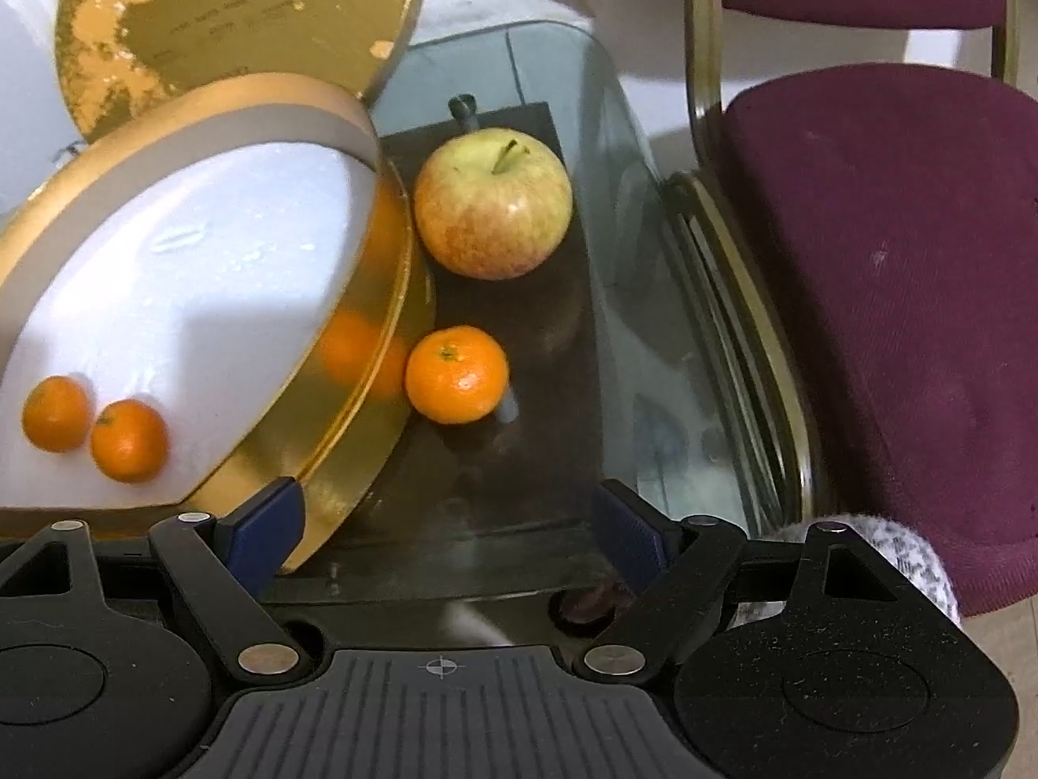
**Question:** gripper aperture needed for the apple?
Options: 77 mm | 42 mm
**Answer:** 77 mm

**Question:** Distance from camera: which is greater, the apple or the white foam insert?
Options: the apple | the white foam insert
**Answer:** the white foam insert

**Question:** Length of the straight line joining the white foam insert at (x=201, y=294) and the apple at (x=494, y=191)?
Options: 201 mm | 100 mm
**Answer:** 201 mm

